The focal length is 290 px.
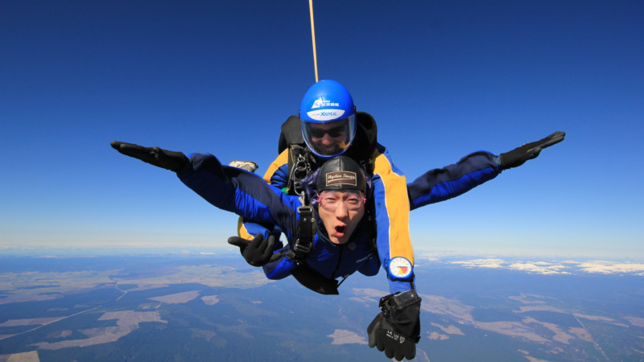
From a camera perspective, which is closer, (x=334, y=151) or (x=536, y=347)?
(x=334, y=151)

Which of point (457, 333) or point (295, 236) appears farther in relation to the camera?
point (457, 333)

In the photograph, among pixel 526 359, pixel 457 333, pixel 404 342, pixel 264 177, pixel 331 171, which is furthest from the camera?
pixel 457 333

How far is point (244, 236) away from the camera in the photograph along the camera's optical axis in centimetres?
231

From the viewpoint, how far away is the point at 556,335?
260 feet

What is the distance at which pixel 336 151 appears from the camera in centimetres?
240

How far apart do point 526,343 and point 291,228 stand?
96.1 meters

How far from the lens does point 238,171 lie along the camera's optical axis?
2166mm

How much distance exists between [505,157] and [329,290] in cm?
201

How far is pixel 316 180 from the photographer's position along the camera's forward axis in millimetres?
2314

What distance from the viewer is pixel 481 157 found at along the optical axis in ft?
7.99

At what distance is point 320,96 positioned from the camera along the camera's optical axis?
239 cm

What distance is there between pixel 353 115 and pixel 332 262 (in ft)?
4.32

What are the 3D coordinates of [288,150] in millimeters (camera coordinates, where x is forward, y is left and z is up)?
(2766, 322, 298)

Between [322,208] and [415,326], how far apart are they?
0.99 meters

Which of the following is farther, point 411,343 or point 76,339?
point 76,339

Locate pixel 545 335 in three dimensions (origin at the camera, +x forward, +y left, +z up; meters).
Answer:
(78.94, -61.40, -42.59)

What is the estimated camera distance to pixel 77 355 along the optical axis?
185 feet

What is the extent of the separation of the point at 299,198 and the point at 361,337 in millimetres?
83526

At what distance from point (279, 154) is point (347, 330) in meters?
86.5

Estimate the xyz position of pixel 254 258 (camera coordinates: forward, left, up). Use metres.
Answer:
(2.03, 0.47, -0.55)

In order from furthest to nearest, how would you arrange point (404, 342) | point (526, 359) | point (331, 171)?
1. point (526, 359)
2. point (331, 171)
3. point (404, 342)

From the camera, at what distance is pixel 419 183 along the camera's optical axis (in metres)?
2.51
